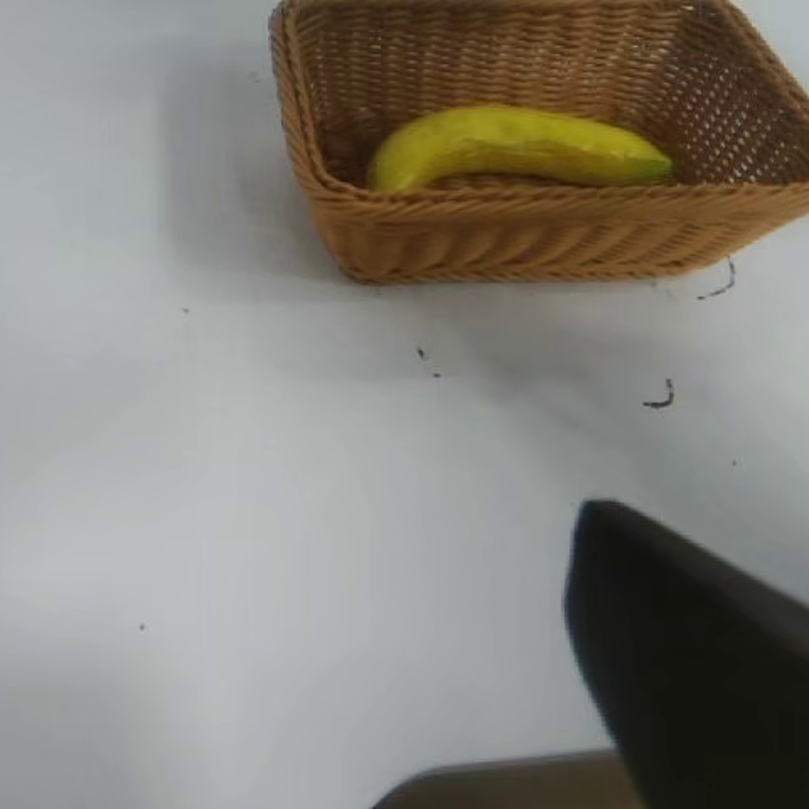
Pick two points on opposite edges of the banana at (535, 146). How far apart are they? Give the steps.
Physical size: about 14.2 cm
Endpoints: (377, 151), (651, 143)
Apparent size = sqrt((651 - 377)^2 + (151 - 143)^2) = 274 px
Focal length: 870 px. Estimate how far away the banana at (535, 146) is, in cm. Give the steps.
Depth = focal length * physical size / apparent size = 870 * 14.2 / 274 = 45.1 cm
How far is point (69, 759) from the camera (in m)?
0.295
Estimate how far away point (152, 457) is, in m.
0.367
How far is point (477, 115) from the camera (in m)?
0.445
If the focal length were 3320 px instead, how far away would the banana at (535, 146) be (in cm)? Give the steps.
Depth = focal length * physical size / apparent size = 3320 * 14.2 / 274 = 172.1 cm
